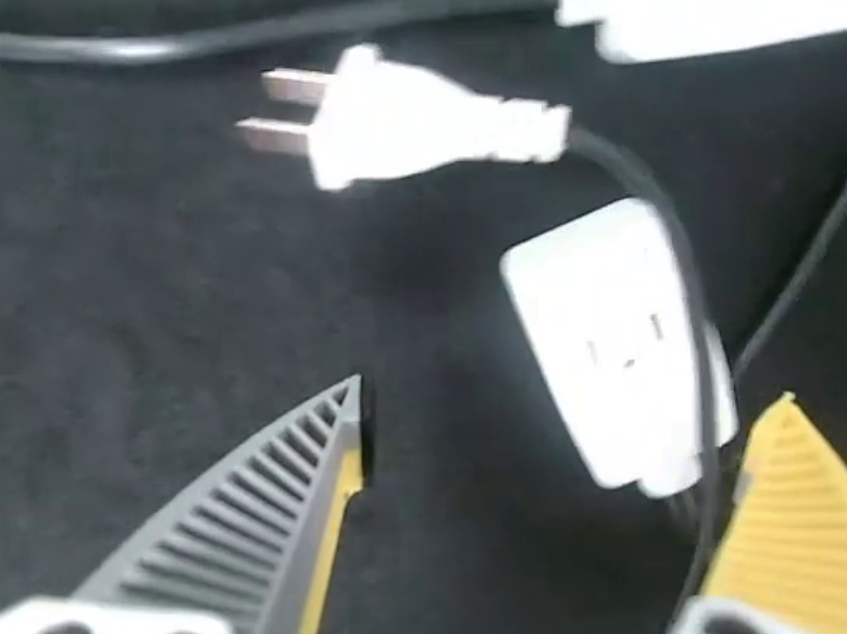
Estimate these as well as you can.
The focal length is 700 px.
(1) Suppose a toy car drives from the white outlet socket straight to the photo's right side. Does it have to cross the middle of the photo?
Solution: no
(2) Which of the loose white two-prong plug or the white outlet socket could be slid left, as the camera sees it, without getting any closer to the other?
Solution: the loose white two-prong plug
